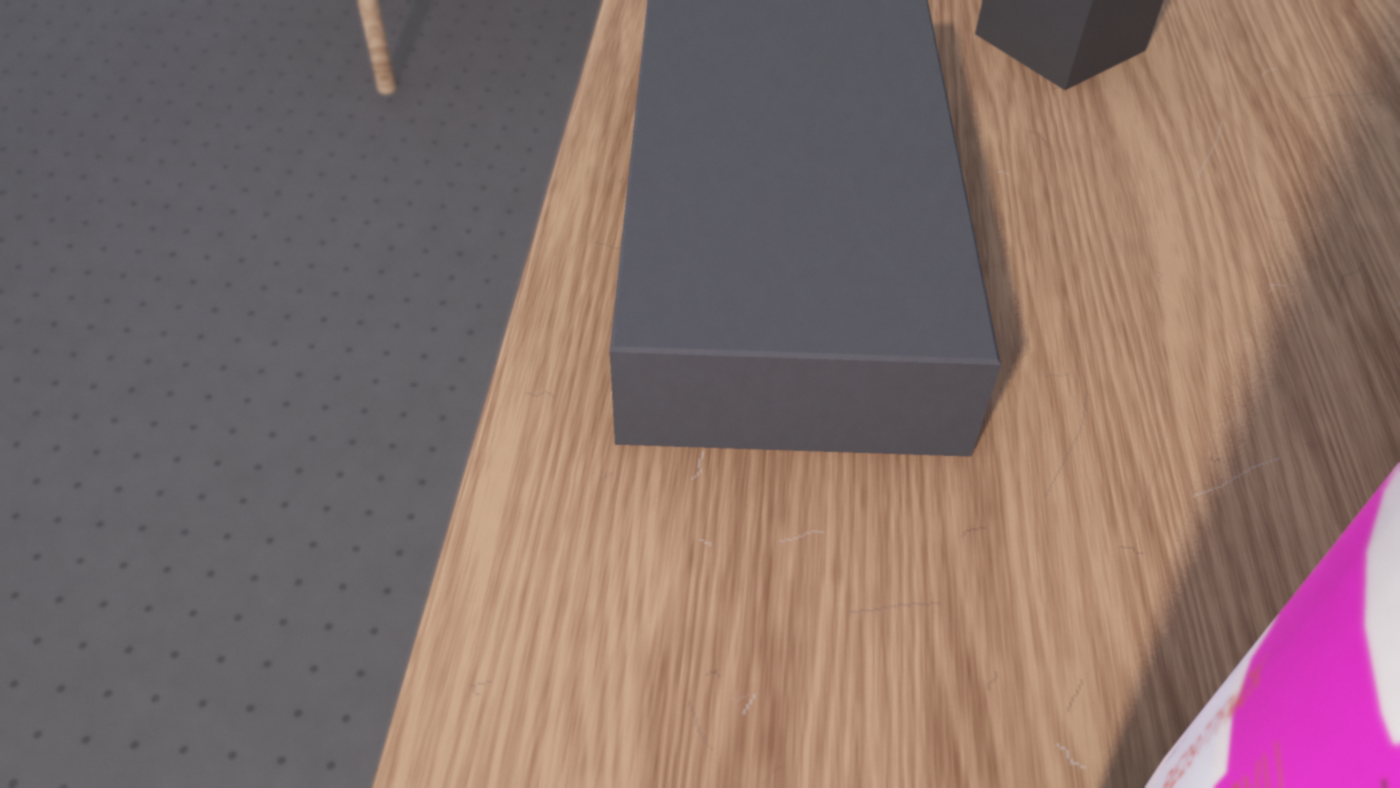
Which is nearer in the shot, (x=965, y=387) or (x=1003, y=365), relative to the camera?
(x=965, y=387)

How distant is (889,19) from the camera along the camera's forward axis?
0.301 m

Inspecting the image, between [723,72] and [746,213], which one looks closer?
[746,213]

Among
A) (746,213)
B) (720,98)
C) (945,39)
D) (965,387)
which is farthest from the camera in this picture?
(945,39)

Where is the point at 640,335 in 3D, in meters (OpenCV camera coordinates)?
(-0.012, -0.011, 0.223)

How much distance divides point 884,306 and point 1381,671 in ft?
0.484

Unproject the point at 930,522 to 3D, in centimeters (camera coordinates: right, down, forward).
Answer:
(4.7, 2.6, 23.3)

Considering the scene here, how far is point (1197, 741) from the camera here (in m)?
0.132

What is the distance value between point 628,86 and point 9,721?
108.9cm

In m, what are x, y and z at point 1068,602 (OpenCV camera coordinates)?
(0.072, 0.040, 0.221)

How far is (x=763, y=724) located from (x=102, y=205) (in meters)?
1.677

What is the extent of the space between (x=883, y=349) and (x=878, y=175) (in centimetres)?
5.4

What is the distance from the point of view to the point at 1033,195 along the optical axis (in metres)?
0.302

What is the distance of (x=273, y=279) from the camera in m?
1.517

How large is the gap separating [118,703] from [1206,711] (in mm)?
1199

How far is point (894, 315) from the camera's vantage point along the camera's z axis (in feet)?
0.749

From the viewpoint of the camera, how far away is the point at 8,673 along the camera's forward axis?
1.137 meters

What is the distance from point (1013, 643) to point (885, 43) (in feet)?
0.521

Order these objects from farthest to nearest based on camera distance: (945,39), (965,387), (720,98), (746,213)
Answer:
(945,39)
(720,98)
(746,213)
(965,387)

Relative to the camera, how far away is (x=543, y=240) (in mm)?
287

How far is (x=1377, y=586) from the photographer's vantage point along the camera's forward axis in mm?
92

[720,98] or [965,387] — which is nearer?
[965,387]

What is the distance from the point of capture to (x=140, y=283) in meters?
1.506
